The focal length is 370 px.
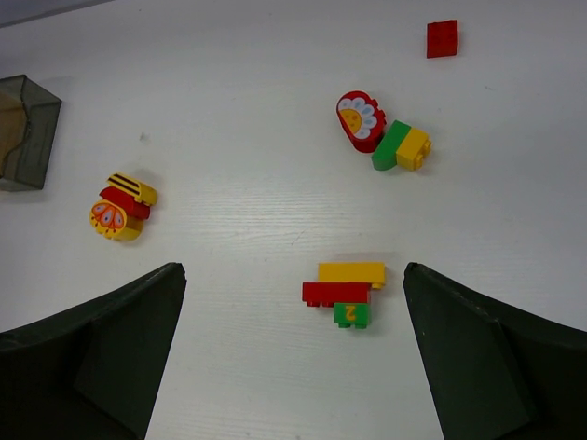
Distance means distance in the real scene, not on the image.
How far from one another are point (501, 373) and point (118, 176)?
0.48m

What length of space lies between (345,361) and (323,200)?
0.17 meters

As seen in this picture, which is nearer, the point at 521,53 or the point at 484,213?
the point at 484,213

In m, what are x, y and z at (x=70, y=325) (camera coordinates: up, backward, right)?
(-0.024, -0.083, -0.051)

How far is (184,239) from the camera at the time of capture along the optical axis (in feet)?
1.48

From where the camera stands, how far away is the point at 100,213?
462 millimetres

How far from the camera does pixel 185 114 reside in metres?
0.50

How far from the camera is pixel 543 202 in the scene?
0.34 meters

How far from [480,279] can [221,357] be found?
0.28 meters

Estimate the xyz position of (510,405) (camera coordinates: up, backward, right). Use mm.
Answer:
(-38, -75, 45)

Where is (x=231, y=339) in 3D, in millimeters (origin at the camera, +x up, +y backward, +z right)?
(-132, -403, -68)

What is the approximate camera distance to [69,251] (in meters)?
0.50

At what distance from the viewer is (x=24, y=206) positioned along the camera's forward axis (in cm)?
55.1

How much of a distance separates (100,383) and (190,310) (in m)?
0.35

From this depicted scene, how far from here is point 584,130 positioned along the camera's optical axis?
1.137ft

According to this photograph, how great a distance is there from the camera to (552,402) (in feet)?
0.21

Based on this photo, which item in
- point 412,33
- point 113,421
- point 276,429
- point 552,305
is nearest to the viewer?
point 113,421

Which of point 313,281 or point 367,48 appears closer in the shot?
point 313,281

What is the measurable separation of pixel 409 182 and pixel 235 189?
202mm

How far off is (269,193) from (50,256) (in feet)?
1.10

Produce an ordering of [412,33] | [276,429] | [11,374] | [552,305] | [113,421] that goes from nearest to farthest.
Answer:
[11,374], [113,421], [552,305], [276,429], [412,33]

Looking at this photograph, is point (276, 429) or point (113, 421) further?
point (276, 429)

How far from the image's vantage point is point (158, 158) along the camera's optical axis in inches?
19.43
